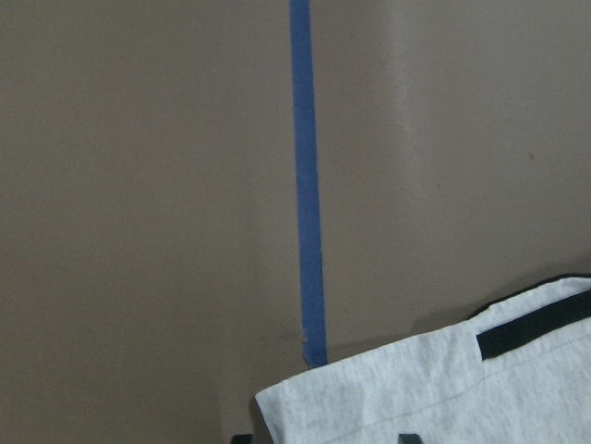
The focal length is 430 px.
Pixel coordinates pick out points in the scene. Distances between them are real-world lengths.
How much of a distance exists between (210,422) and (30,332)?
74 millimetres

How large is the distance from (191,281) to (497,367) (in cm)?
13.8

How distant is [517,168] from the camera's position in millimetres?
218

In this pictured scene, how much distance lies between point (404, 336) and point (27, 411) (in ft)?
0.49

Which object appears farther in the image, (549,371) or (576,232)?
(576,232)

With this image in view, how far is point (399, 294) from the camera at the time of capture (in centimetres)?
19.1

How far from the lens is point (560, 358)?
19.8cm

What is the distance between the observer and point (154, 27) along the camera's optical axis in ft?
0.64

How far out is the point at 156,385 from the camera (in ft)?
0.53

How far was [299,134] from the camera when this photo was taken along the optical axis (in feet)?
0.65

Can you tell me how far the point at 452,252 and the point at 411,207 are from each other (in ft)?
0.09

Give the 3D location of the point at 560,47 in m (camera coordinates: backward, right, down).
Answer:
(-0.242, 0.150, -0.100)

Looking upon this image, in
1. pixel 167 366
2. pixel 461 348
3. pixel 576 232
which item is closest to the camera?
pixel 167 366

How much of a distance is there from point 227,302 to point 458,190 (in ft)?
0.40

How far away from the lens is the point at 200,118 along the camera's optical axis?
0.19 meters

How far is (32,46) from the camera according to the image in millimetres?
181

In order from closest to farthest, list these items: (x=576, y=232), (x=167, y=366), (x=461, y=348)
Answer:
1. (x=167, y=366)
2. (x=461, y=348)
3. (x=576, y=232)

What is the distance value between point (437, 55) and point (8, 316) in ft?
0.74

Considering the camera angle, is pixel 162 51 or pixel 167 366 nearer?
pixel 167 366

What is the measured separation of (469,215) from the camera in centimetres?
20.6

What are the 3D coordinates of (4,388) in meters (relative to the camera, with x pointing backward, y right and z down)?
(-0.151, -0.103, 0.059)

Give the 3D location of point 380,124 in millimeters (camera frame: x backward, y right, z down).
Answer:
(-207, 41, -48)

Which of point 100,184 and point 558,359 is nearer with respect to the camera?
point 100,184
